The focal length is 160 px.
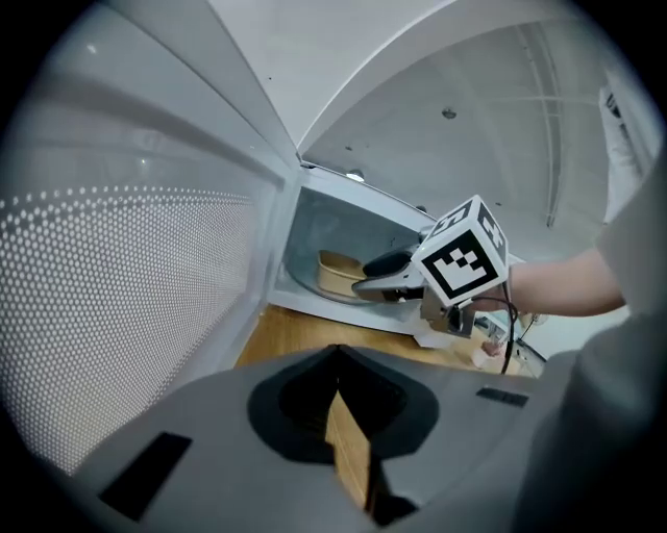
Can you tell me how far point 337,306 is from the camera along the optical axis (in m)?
0.272

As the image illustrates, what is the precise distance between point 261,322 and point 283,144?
0.247 m

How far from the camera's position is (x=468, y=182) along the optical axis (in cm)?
338.4

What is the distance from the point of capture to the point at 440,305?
5.56 inches

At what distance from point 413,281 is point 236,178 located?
0.608 feet

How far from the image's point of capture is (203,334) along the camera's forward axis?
102 mm

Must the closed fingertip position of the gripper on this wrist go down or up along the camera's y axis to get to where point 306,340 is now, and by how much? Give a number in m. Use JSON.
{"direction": "down", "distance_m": 0.071}

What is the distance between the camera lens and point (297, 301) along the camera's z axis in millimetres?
263

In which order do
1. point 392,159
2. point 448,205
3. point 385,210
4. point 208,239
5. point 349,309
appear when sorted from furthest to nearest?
point 448,205 → point 392,159 → point 349,309 → point 385,210 → point 208,239

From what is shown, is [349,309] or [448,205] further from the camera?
[448,205]

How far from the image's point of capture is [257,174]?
0.102 meters

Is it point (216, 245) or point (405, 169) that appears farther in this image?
point (405, 169)

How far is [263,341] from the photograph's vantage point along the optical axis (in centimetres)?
20.7

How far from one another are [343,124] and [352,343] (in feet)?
15.500

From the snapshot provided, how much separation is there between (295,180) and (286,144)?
0.073 metres

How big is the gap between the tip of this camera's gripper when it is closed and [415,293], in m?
0.118

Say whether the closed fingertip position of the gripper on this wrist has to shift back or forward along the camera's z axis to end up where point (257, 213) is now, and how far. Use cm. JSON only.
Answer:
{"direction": "forward", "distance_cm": 2.4}

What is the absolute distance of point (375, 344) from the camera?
0.943ft

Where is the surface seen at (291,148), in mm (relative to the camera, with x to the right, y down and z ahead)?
(-41, -113, 128)

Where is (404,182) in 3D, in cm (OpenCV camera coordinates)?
(252.8, -295.4, 491.1)

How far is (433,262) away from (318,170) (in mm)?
182

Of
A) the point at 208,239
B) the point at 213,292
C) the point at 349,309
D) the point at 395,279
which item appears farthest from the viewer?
the point at 349,309

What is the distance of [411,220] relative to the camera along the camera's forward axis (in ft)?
0.761

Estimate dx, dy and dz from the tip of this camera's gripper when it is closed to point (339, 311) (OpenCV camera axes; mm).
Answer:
(2, 30, 166)

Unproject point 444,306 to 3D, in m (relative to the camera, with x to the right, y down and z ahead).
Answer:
(0.112, 0.042, 0.137)

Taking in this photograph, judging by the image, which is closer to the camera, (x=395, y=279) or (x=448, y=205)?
(x=395, y=279)

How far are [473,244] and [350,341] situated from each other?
0.809 feet
